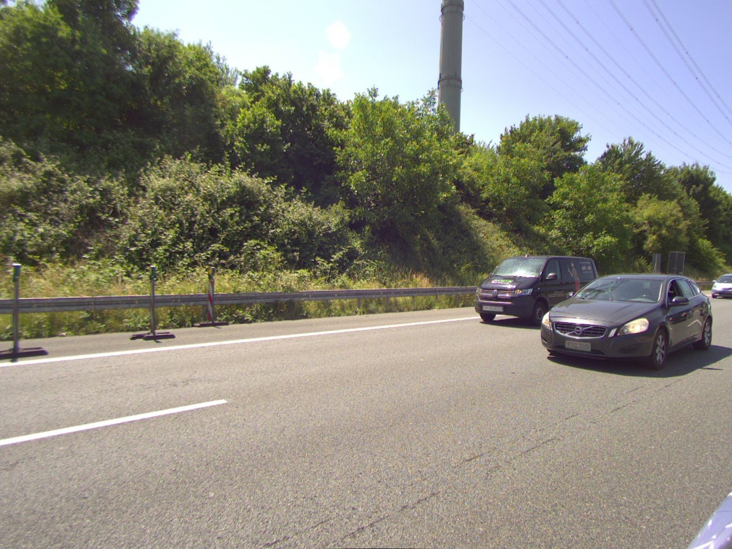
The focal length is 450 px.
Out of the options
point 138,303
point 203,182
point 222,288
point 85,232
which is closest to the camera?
point 138,303

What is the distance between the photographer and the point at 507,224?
32728 mm

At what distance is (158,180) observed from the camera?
16.7 meters

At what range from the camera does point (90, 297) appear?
10.7 meters

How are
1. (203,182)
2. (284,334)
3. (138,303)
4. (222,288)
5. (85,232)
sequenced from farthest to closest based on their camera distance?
1. (203,182)
2. (85,232)
3. (222,288)
4. (138,303)
5. (284,334)

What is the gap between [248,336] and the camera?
32.5 ft

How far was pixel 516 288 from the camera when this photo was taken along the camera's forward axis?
12.1 meters

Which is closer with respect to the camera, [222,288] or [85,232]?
[222,288]

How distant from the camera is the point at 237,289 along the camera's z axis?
42.7ft

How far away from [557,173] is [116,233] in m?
37.6

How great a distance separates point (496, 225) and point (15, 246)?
2710cm

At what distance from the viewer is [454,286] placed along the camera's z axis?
1885 centimetres

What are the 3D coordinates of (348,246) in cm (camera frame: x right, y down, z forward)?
(-72, -114, 1911)

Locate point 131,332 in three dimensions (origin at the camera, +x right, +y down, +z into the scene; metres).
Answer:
(-5.35, 1.27, 10.55)

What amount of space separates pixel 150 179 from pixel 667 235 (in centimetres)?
4683

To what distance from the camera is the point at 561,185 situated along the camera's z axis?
3753cm

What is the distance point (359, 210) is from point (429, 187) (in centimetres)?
408

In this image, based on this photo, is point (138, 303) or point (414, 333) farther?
point (138, 303)

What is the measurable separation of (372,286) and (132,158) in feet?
37.2

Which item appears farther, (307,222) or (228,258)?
(307,222)

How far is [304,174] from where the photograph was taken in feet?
82.0

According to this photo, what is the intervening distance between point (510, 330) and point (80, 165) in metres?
17.0

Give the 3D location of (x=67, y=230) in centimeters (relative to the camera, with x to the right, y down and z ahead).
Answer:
(-899, -127, 1395)
